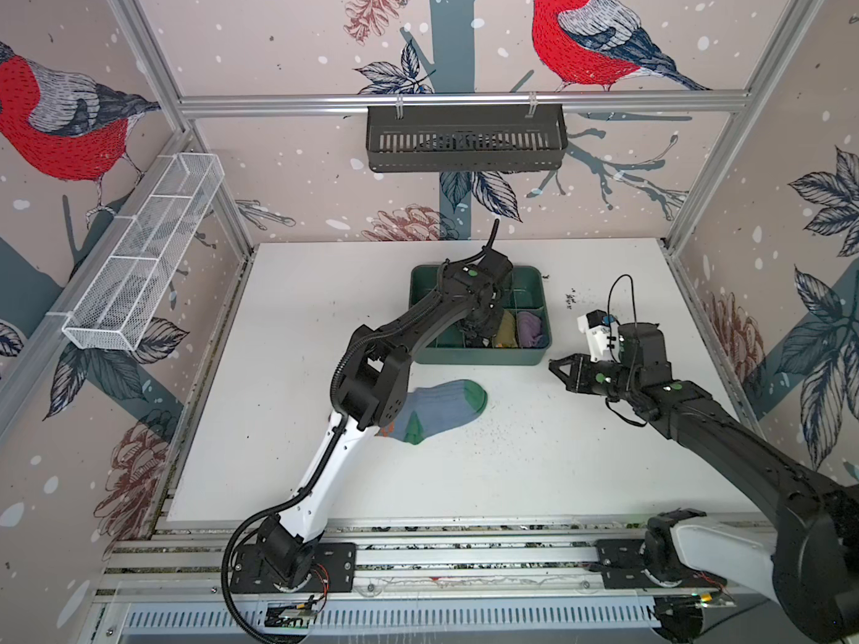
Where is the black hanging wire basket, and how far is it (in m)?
(418, 142), 1.073 m
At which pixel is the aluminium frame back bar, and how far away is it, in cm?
(735, 104), 91.9 cm
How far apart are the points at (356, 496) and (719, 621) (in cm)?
61.8
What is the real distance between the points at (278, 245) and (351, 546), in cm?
79.4
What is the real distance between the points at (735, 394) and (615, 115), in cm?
67.4
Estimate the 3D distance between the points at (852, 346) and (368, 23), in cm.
100.1
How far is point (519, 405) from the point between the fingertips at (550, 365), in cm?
13.1
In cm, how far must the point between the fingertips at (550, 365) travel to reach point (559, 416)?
13.4
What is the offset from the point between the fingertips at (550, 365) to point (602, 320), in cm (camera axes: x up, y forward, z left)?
9.2, -7.4, -7.2
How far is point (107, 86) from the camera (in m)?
0.78
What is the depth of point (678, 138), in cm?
103.5
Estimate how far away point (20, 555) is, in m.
0.75
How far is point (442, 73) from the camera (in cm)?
93.6
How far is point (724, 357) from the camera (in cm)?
105.3
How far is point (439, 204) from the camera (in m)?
1.18
